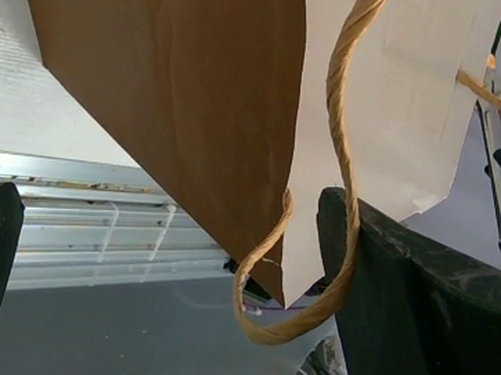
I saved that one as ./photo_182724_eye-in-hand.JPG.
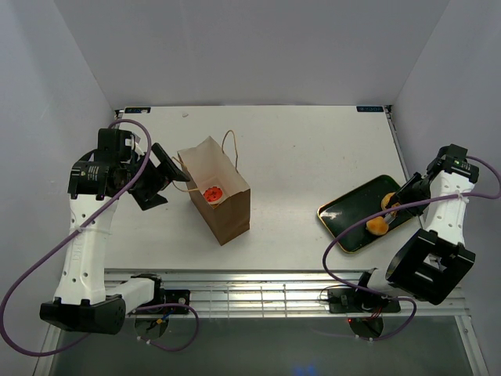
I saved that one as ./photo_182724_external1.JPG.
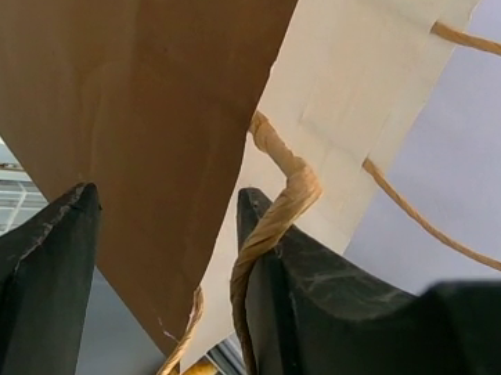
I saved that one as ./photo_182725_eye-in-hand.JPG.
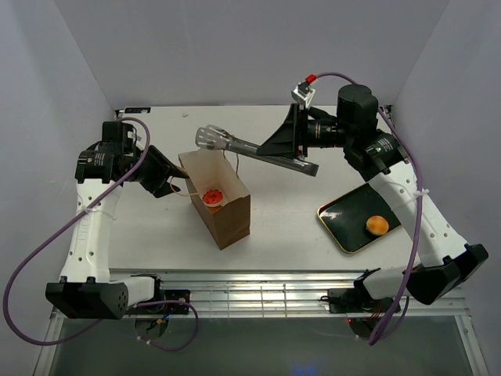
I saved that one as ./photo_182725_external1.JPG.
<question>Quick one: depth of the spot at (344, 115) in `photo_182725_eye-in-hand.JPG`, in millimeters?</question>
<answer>Approximately 254 mm</answer>
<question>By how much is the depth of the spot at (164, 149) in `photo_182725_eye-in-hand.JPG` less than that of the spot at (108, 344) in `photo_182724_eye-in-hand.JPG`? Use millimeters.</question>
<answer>447 mm</answer>
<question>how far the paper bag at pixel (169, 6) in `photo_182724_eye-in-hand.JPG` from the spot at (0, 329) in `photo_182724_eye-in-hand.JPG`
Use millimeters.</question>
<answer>Approximately 423 mm</answer>
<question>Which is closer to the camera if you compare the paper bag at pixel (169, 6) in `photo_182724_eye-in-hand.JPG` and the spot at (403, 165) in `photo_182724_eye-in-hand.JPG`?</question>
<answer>The paper bag at pixel (169, 6) in `photo_182724_eye-in-hand.JPG`</answer>
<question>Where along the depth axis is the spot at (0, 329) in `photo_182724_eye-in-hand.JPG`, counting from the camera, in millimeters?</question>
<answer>Approximately 508 mm</answer>
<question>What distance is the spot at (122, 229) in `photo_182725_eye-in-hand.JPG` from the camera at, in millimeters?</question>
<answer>Approximately 222 mm</answer>
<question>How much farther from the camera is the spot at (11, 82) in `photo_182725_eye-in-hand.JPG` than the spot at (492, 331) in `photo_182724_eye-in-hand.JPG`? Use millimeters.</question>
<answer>196 mm</answer>
